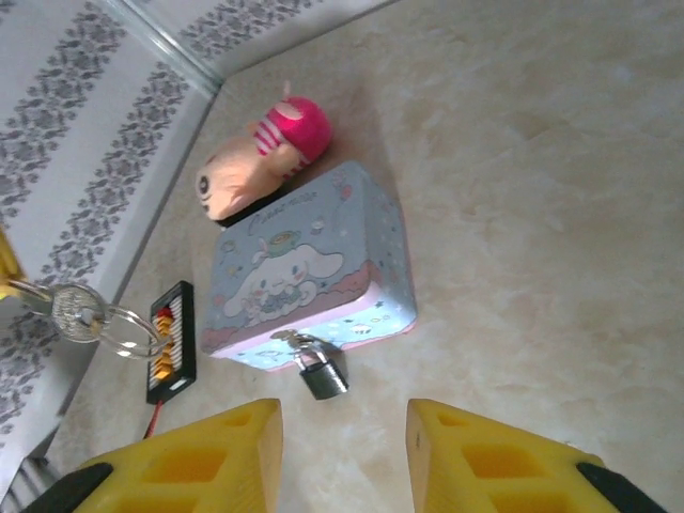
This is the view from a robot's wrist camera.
Q1. If the pale blue cartoon tin at x=314, y=264 is your reference, is the plush toy up or down in this image?
A1. up

Q2. Determine whether the padlock is down or up from the pale blue cartoon tin at x=314, y=264 in the image.
A2. down

Q3. In this frame, does nudging the gripper right put more distance between it and the pale blue cartoon tin at x=314, y=264?
A3. yes

Q4. quick one: gripper goes right, does it move toward the padlock?
A4. no

Q5. The plush toy: move left or right to align with the gripper?
A5. right

